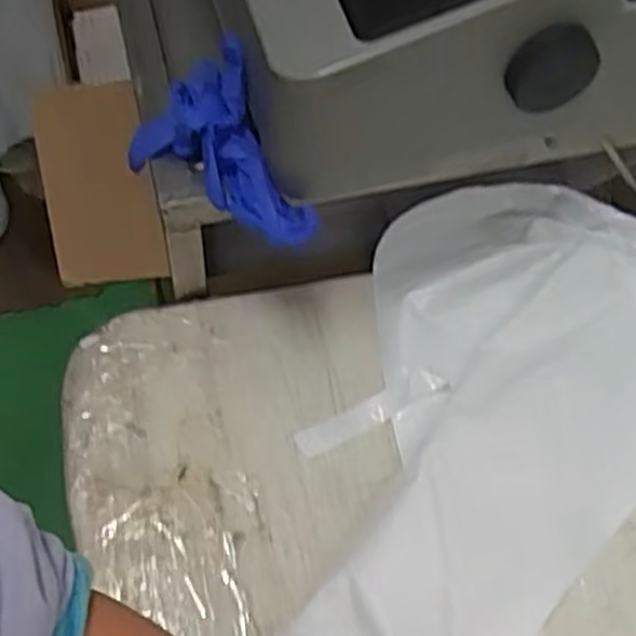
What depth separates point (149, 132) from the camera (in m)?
0.577

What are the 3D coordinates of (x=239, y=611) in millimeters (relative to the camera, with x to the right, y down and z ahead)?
(-51, 191, 541)

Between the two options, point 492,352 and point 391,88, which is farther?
point 492,352

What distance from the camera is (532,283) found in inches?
24.98

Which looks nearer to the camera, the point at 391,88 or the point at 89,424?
the point at 391,88

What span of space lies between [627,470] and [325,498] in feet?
0.667

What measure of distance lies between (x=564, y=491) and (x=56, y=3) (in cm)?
96.0

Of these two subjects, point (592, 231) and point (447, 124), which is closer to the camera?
point (447, 124)

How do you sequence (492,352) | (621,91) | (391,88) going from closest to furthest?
(391,88) < (621,91) < (492,352)

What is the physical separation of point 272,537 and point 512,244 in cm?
27.2

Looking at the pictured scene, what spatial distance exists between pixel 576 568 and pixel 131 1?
0.740m

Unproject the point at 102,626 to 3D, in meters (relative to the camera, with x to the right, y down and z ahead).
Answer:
(-0.085, 0.121, 0.324)

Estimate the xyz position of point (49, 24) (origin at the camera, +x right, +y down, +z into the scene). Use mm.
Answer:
(-381, -412, 1246)

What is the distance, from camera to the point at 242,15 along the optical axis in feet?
2.106

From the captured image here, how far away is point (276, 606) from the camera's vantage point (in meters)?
0.537

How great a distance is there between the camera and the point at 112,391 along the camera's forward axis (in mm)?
602

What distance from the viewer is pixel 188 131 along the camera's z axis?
0.565m

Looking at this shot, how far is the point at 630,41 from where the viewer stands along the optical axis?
516 millimetres

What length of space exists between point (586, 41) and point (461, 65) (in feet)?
0.238

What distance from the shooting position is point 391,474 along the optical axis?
1.916 feet

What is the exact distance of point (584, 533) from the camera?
0.563 m

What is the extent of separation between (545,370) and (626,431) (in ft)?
0.219

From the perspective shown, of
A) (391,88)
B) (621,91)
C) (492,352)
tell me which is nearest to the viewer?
(391,88)
